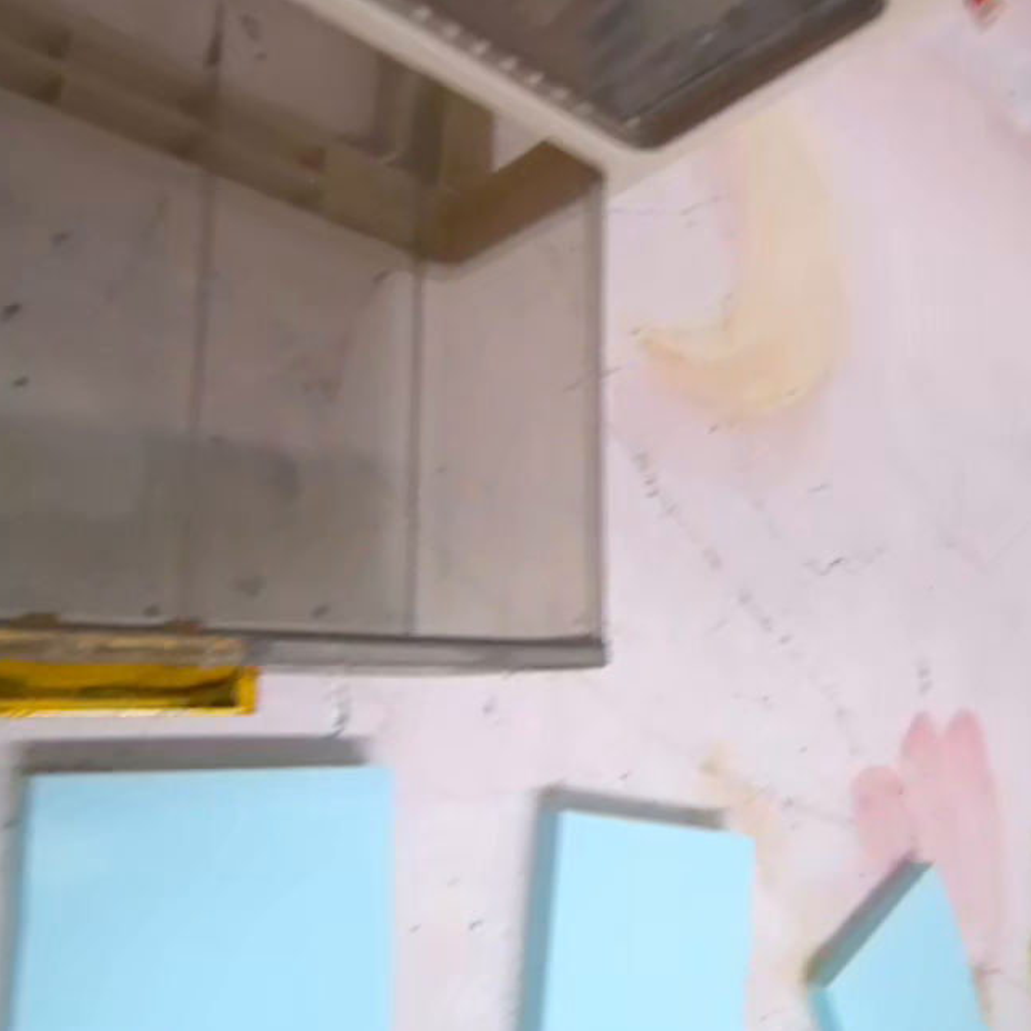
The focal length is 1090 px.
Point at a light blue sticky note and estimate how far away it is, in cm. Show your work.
Position in the image: (201, 895)
Edges: (12, 981), (390, 981)
Size in pixels = 390 - 12 = 378 px
Physical size ~ 7.6 cm
Depth = focal length * physical size / size in pixels = 1090 * 7.6 / 378 = 21.9 cm
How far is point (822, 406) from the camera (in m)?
0.423
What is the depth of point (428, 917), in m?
0.270
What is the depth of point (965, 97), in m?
0.558
